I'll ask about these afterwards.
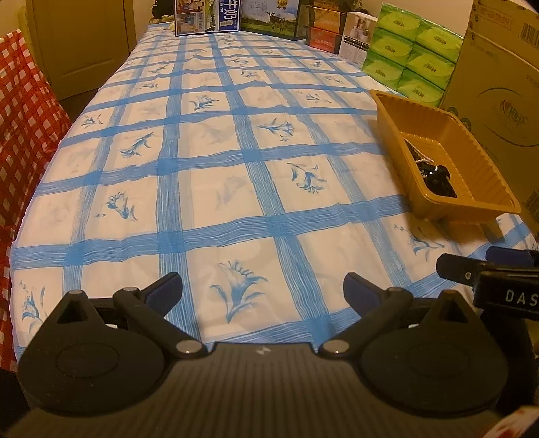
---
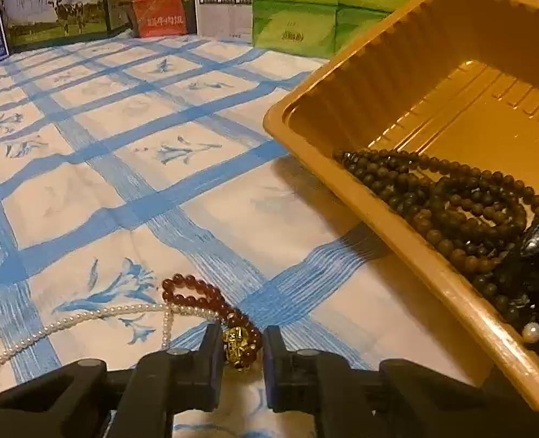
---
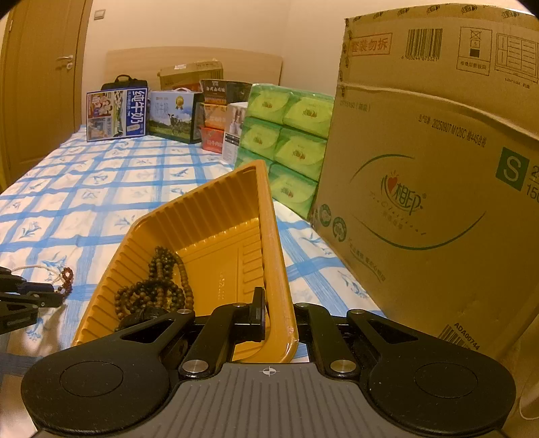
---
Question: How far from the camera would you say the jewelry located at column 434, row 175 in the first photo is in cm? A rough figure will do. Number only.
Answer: 28

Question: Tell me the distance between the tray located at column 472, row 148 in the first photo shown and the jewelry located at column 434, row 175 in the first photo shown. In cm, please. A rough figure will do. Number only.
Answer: 17

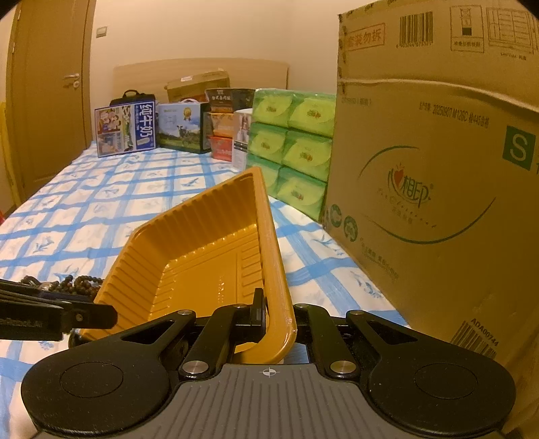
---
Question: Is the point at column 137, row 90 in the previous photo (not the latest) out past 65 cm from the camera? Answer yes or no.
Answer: Yes

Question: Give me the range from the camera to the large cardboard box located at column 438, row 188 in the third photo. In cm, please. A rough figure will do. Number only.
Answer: 21

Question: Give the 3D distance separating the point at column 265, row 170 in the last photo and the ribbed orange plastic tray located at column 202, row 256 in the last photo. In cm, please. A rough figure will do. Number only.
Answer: 34

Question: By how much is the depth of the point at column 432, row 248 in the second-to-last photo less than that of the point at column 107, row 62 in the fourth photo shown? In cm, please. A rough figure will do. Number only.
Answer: 103

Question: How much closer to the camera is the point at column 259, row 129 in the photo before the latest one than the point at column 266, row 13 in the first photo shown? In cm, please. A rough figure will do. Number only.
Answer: 24

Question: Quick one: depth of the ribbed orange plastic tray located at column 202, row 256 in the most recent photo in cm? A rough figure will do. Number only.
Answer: 30

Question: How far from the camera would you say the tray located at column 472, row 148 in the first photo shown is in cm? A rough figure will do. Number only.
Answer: 32

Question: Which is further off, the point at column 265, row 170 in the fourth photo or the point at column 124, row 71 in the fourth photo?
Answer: point at column 124, row 71 in the fourth photo

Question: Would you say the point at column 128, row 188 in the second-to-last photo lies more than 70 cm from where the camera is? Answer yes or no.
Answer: No

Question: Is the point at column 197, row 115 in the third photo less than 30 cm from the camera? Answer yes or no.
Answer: No

